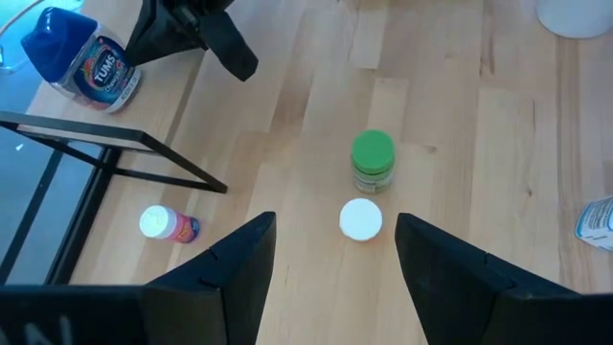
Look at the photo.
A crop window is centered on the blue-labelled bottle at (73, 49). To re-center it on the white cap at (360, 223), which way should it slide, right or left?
Right

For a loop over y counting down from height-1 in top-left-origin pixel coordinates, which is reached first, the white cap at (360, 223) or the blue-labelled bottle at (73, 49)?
The white cap

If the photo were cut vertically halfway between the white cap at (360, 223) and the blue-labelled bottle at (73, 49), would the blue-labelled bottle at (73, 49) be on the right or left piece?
Left

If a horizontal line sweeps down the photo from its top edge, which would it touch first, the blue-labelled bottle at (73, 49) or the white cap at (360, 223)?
The blue-labelled bottle

